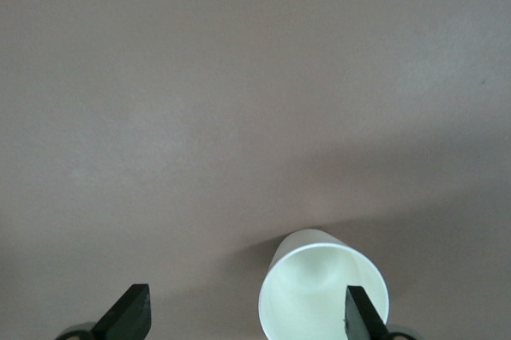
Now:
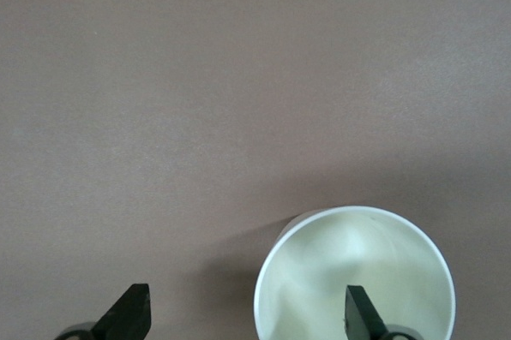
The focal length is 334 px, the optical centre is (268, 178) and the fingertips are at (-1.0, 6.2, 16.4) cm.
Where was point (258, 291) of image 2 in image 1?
[262, 299]
